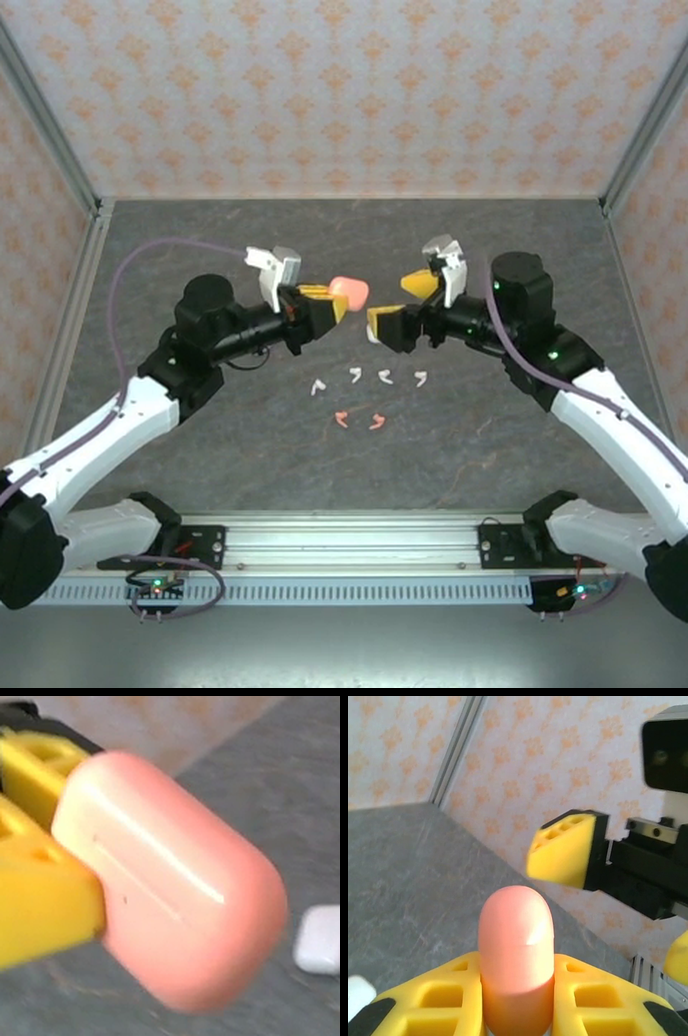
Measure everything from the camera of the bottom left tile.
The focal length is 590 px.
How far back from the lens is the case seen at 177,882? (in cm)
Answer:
Approximately 11.9 centimetres.
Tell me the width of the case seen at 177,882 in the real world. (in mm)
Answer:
Probably around 39 millimetres.
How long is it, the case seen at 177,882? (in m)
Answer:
0.056 metres, roughly.
